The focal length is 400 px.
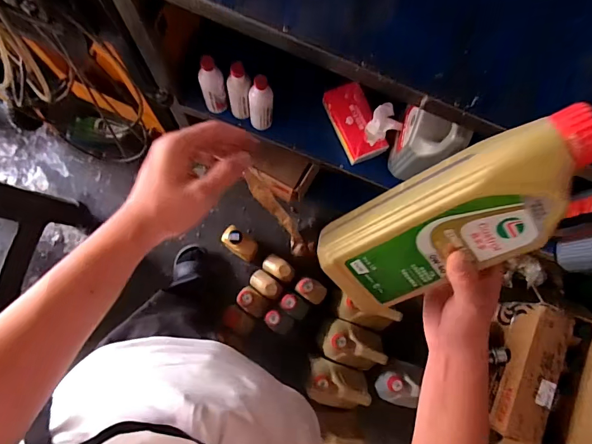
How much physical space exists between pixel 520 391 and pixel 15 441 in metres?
1.297

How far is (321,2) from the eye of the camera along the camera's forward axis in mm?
583

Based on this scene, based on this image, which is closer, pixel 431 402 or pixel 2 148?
pixel 431 402

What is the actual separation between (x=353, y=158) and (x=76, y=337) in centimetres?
74.2

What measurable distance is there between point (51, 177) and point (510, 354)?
1644mm

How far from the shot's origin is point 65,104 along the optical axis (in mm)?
1381

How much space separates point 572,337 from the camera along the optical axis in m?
1.221

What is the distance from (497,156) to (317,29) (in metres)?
0.381

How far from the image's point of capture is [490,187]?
29.6cm

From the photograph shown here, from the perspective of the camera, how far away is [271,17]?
578mm

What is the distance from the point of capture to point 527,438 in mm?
1137

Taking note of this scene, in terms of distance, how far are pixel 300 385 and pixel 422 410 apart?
0.861 m

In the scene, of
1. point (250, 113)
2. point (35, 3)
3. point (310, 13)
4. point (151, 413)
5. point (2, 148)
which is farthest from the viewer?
point (2, 148)

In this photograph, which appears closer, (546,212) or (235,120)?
(546,212)

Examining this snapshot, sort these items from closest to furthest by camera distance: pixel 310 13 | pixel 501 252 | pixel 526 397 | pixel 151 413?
pixel 501 252
pixel 151 413
pixel 310 13
pixel 526 397

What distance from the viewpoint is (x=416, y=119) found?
33.54 inches

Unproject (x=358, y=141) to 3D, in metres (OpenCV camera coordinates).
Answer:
(0.148, -0.189, 0.946)

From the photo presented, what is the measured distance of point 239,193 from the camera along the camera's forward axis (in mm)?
1422

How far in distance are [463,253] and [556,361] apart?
1161 mm

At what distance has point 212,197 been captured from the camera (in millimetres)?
357

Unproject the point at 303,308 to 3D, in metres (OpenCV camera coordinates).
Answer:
(0.023, 0.271, 1.239)

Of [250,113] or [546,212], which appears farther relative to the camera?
[250,113]

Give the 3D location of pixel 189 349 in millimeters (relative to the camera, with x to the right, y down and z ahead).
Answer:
(-137, 166, 517)
